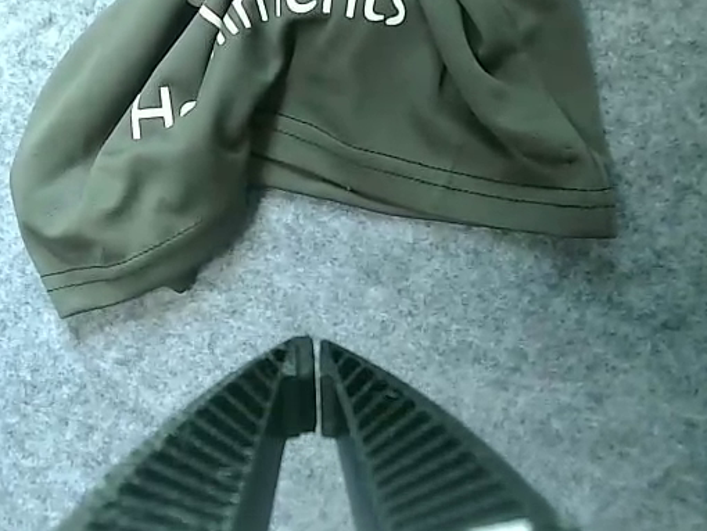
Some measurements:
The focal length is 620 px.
### Looking at this photo, what's the depth of the crumpled olive shirt at (366, 85)?
1) 15.3 centimetres
2) 22.7 centimetres
2

### How far is pixel (390, 39) from where the picture was taken?
1) 47.6 centimetres
2) 21.9 centimetres
2

### Along the viewing direction, how far away is pixel (21, 178)?
1) 12.8 centimetres
2) 24.9 centimetres
2

### Give the 3D distance separating pixel (557, 187) and the crumpled olive shirt at (366, 85).
1) 5.7 centimetres
2) 8.0 centimetres
3) 4.0 centimetres
2

### Please report the distance between the lens and pixel (395, 294).
1) 168.1 centimetres
2) 25.0 centimetres
3) 89.1 centimetres
4) 47.2 centimetres
2

### distance camera pixel (27, 144)
1) 24.9 centimetres
2) 35.6 centimetres
1

### Does pixel (197, 268) lie beyond 50 centimetres of the camera?
1) No
2) Yes
1

### What distance separates pixel (365, 68) from the camera?
1) 22.3 centimetres
2) 43.3 centimetres
1

